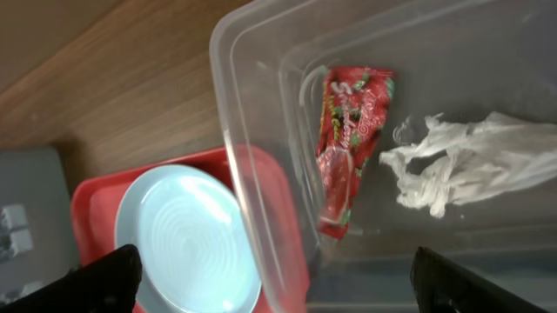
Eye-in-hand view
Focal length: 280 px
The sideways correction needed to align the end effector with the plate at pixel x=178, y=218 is 11 centimetres to the left.
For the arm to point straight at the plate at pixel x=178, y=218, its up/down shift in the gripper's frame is 12 centimetres down.
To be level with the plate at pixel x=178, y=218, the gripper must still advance 18 centimetres.
